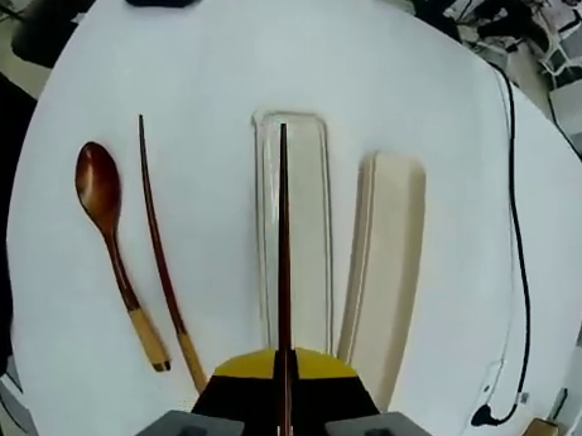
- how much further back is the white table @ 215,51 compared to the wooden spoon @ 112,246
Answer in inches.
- around 1.3 inches
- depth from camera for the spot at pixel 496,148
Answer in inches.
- around 10.5 inches
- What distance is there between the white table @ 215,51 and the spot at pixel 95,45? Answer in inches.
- around 5.3 inches
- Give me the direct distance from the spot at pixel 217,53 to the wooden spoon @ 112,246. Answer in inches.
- around 7.2 inches
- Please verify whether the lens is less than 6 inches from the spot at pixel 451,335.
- no
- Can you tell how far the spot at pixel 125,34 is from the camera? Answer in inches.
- around 7.1 inches
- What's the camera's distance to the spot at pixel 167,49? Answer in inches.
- around 7.5 inches
